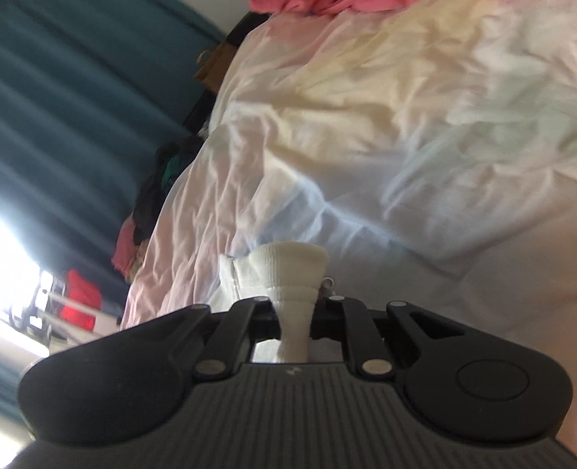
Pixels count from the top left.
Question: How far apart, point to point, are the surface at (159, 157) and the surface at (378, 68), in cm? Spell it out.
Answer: one hundred twenty-one centimetres

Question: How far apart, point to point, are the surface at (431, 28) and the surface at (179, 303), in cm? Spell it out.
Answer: fifty-one centimetres

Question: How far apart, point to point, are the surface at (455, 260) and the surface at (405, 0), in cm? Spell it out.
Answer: thirty-nine centimetres

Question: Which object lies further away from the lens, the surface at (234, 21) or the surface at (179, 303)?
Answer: the surface at (234, 21)

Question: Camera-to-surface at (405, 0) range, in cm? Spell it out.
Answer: twenty-nine centimetres

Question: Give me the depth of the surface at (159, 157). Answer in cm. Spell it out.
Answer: one hundred twenty-four centimetres

